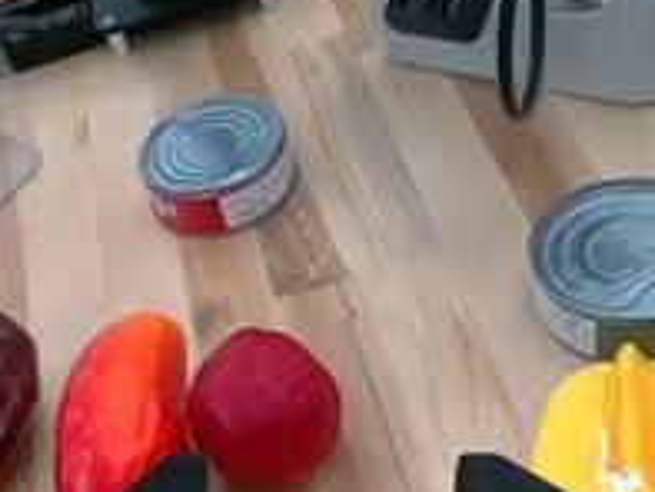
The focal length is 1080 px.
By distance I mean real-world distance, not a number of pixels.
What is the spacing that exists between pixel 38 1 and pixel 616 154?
42.9 centimetres

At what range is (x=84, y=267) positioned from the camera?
59.3 centimetres

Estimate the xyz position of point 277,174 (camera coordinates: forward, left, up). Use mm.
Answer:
(584, 28, 38)

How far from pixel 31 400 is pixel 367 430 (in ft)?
0.516

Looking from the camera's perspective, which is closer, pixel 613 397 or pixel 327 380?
pixel 613 397

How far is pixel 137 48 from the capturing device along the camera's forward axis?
74.6cm

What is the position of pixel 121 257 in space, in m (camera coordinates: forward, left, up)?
(0.592, 0.115, -0.007)

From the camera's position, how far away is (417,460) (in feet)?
1.524

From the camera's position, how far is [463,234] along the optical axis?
0.556 m

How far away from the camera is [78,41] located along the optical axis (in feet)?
2.463

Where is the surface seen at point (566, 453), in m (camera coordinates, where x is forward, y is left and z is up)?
(0.398, -0.086, -0.076)

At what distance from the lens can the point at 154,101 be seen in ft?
2.283

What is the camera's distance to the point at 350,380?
1.645 feet

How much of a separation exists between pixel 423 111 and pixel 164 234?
6.49 inches

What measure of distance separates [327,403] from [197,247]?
167mm

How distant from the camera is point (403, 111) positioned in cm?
63.7

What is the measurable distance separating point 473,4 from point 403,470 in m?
0.220

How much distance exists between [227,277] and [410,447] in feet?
0.487

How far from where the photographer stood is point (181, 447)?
1.474 ft
